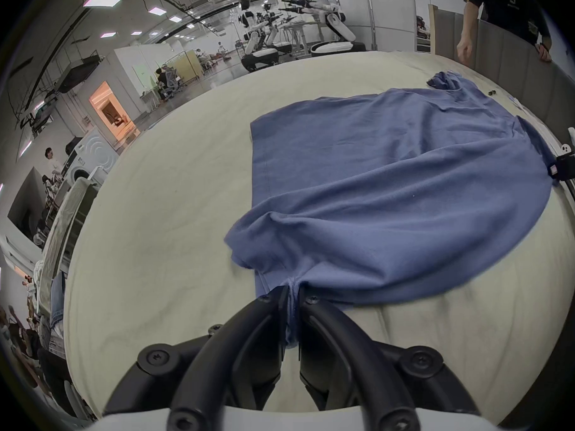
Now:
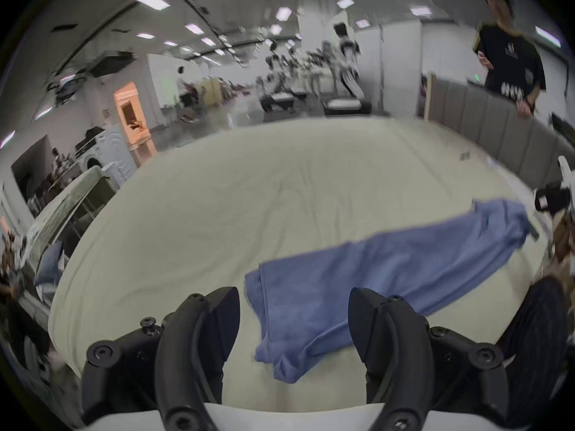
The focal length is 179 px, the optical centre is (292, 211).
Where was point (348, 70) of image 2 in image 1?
[333, 12]
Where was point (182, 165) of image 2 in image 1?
[148, 144]
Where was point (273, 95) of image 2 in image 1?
[254, 53]
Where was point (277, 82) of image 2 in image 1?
[256, 39]
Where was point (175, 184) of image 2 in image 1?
[137, 168]
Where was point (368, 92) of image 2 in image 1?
[358, 35]
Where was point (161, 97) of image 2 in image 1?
[139, 86]
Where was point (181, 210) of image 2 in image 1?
[136, 203]
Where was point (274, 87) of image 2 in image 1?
[254, 45]
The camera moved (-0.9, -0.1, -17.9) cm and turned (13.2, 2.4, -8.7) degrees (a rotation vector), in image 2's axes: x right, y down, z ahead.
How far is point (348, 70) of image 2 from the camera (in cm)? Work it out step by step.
In image 1: (333, 12)
Lens distortion: too large to triangulate
Depth ≈ 182.4 cm
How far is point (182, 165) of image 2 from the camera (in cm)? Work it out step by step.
In image 1: (148, 144)
Lens distortion: too large to triangulate
Depth ≈ 67.5 cm
